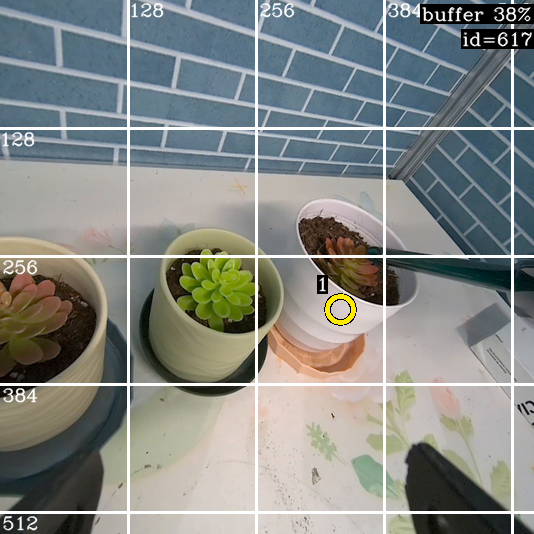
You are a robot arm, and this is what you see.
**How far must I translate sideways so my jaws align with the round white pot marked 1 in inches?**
2.8in to the right

